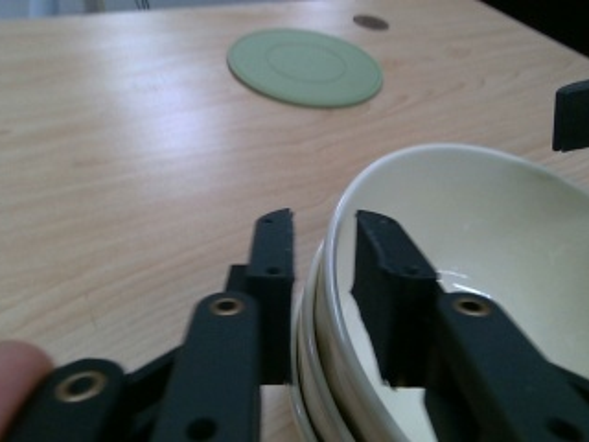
I'm checking: the spot at pixel column 551, row 207 further than 9 in from the camera?
a. Yes
b. No
b
depth check: the spot at pixel column 35, row 102 vs the spot at pixel column 582, row 135, which is farther
a. the spot at pixel column 35, row 102
b. the spot at pixel column 582, row 135
a
Say which is nearer to the lens: the spot at pixel column 584, row 337 or the spot at pixel column 131, row 389.
a. the spot at pixel column 131, row 389
b. the spot at pixel column 584, row 337
a
Compute the depth of the spot at pixel column 181, row 177 in camera coordinates.
a. 11.0 in
b. 6.5 in
a
